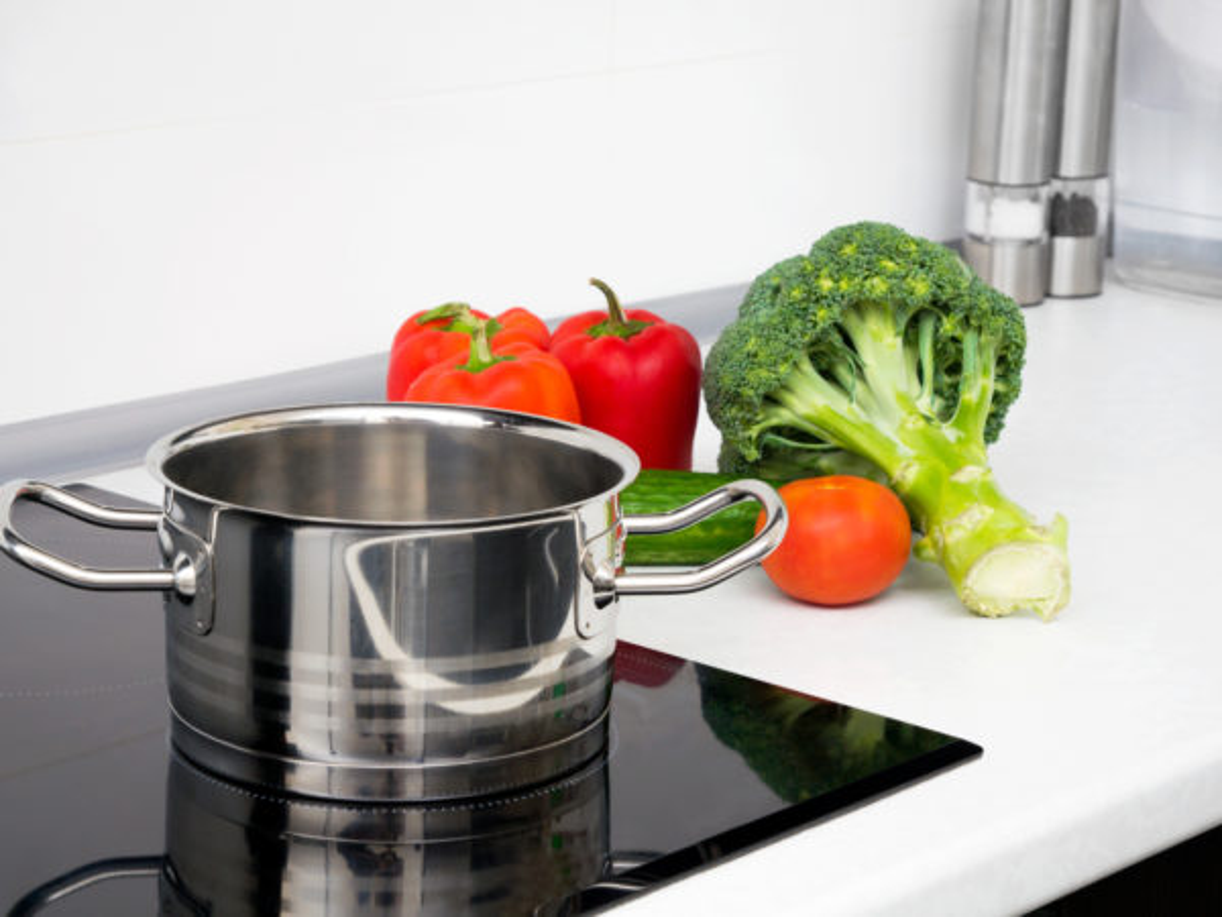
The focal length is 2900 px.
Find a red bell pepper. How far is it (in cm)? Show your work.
Pixel: (634, 380)
Opposite edges: (591, 280), (691, 465)
Size in pixels = √((691 - 591)² + (465 - 280)²) = 210 px
True size ≈ 10.3 cm
Distance from the camera = focal length · true size / size in pixels = 2900 · 10.3 / 210 = 142.2 cm
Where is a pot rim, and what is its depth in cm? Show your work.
Pixel: (390, 418)
Opposite edges: (149, 447), (638, 459)
Size in pixels = √((638 - 149)² + (459 - 447)²) = 489 px
True size ≈ 20.0 cm
Distance from the camera = focal length · true size / size in pixels = 2900 · 20.0 / 489 = 118.6 cm
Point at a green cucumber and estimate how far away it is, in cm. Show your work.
Pixel: (691, 536)
Opposite edges: (624, 512), (754, 524)
Size in pixels = √((754 - 624)² + (524 - 512)²) = 131 px
True size ≈ 6.0 cm
Distance from the camera = focal length · true size / size in pixels = 2900 · 6.0 / 131 = 132.8 cm
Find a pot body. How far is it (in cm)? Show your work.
Pixel: (392, 600)
Opposite edges: (168, 604), (612, 604)
Size in pixels = 612 - 168 = 444 px
True size ≈ 16.6 cm
Distance from the camera = focal length · true size / size in pixels = 2900 · 16.6 / 444 = 108.4 cm
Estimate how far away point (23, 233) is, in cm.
145.5
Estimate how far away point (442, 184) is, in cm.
167.5
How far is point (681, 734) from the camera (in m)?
1.16
